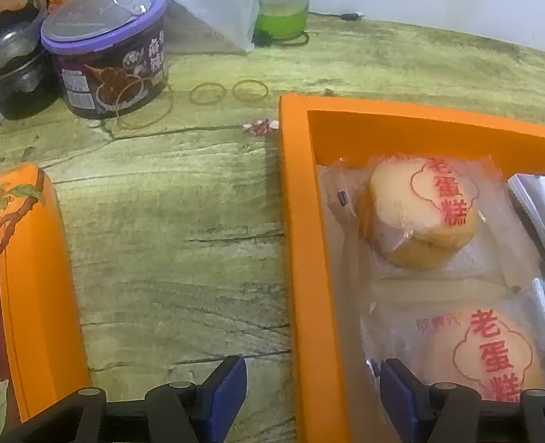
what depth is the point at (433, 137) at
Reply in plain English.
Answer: Depth: 0.265 meters.
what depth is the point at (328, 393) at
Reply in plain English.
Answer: Depth: 0.153 meters.
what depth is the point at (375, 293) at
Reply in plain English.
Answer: Depth: 0.226 meters.
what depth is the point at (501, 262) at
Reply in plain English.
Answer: Depth: 0.242 meters.
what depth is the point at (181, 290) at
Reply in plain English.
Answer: Depth: 0.235 meters.
